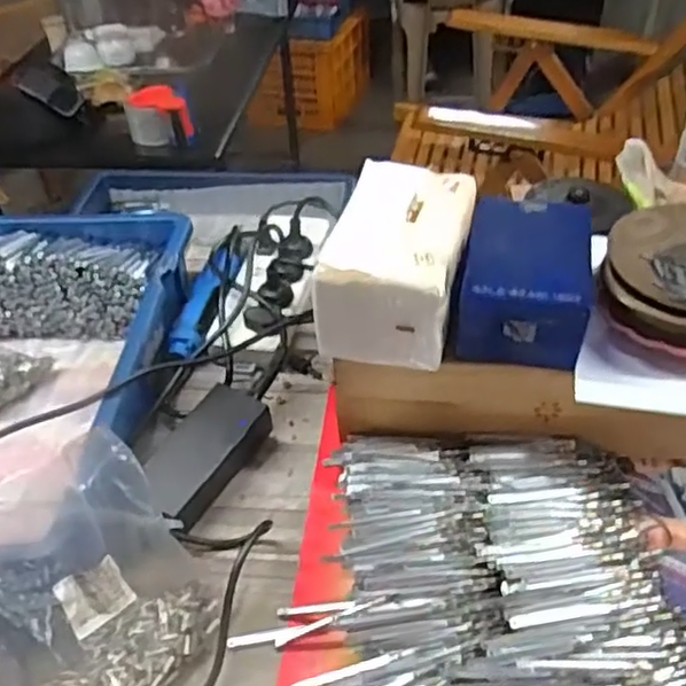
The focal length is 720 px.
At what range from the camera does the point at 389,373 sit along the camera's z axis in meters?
0.567

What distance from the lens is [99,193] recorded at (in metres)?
1.193

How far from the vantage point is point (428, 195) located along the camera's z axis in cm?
55.9

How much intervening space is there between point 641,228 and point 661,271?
0.048 m

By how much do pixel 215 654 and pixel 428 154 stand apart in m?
1.355

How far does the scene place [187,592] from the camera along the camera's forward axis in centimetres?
50.1

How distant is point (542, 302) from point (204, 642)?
330 millimetres

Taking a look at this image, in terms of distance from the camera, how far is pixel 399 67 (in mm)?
2400

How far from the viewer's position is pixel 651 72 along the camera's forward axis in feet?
5.261

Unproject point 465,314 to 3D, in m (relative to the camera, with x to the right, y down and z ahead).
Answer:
(0.088, -0.018, 0.531)

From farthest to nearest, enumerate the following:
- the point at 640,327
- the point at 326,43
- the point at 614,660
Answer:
the point at 326,43 > the point at 640,327 > the point at 614,660

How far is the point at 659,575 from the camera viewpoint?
49.5 centimetres

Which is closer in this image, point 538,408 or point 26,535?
point 26,535

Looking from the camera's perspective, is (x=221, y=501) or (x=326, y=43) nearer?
(x=221, y=501)

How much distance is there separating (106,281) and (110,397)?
17.6cm

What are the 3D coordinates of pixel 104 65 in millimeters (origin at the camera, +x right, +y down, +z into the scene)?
(-473, -539, 1516)

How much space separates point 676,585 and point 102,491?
1.331 feet

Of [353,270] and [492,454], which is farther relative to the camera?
[492,454]

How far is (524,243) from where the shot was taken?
575 mm

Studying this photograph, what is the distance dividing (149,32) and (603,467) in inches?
53.71

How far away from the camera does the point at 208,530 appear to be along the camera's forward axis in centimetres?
55.7

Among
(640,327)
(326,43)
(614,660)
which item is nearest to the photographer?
(614,660)

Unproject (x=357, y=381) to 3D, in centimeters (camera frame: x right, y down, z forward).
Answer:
(1.1, 3.2, 57.5)
